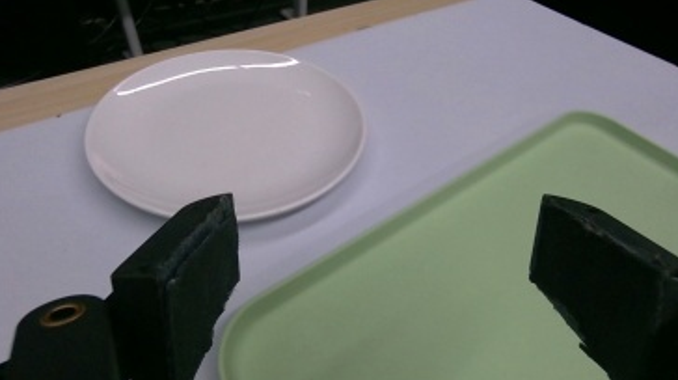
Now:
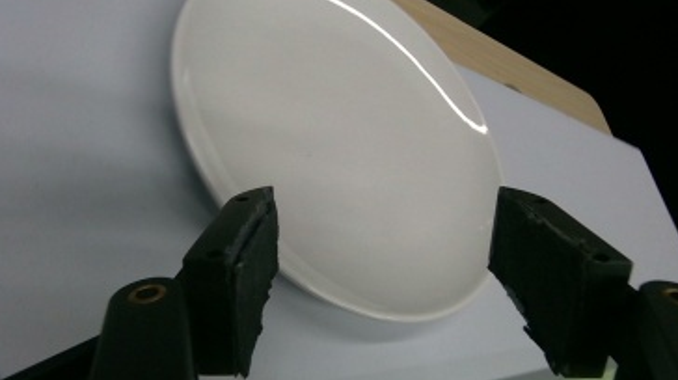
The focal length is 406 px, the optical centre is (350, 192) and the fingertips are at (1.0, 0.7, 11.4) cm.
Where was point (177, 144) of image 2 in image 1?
[118, 201]
